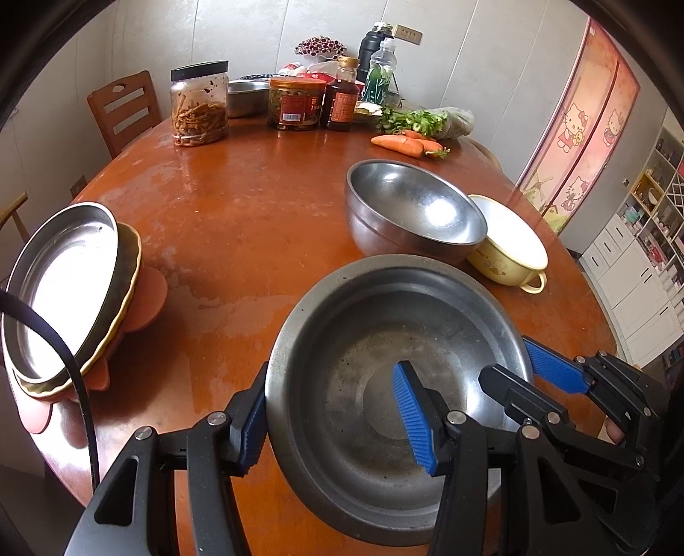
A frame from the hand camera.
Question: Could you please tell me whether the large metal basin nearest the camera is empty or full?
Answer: Empty

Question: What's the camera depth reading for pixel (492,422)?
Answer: Roughly 11.9 cm

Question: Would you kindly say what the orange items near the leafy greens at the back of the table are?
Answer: Carrots

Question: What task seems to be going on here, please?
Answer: A pair of grippers seems to be handling a metal basin at a dining table.

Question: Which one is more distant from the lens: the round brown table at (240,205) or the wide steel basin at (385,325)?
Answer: The round brown table

